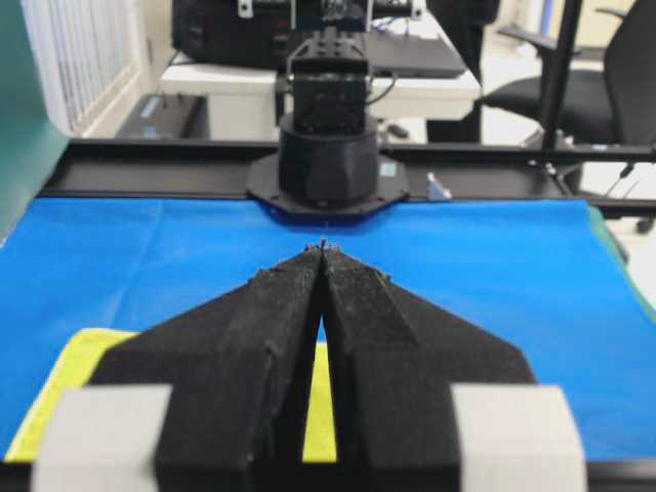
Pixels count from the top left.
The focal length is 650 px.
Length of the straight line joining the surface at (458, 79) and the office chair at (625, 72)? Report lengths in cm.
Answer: 58.6 centimetres
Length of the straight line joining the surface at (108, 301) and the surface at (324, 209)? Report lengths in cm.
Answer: 26.2 centimetres
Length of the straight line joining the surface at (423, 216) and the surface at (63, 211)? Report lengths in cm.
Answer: 43.9 centimetres
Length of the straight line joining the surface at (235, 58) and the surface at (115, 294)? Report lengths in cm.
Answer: 87.2 centimetres
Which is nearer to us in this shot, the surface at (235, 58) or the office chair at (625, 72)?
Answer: the surface at (235, 58)
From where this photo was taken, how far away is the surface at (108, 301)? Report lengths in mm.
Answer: 637 millimetres
